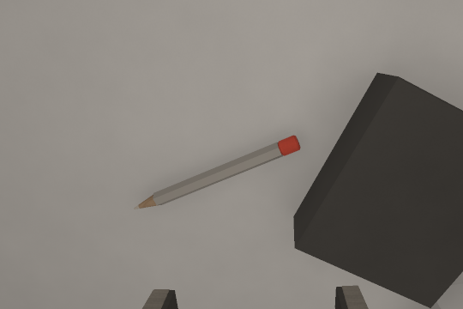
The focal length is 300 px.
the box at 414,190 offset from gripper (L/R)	right: 80 millimeters
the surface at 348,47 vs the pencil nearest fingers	the pencil
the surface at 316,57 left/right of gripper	right
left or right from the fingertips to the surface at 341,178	right
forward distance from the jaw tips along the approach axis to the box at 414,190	49 millimeters
